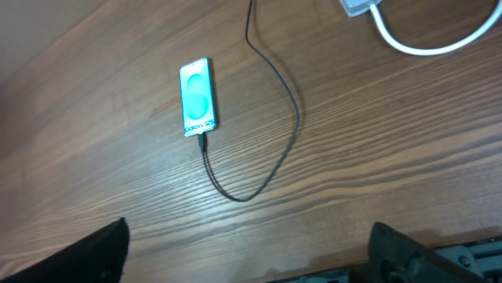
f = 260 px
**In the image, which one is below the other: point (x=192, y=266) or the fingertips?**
point (x=192, y=266)

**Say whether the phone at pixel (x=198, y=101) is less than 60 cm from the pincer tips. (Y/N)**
Y

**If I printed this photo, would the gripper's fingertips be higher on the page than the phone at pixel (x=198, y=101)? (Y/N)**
N

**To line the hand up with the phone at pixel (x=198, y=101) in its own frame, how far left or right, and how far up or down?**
9.8 cm to the left, then 6.2 cm down

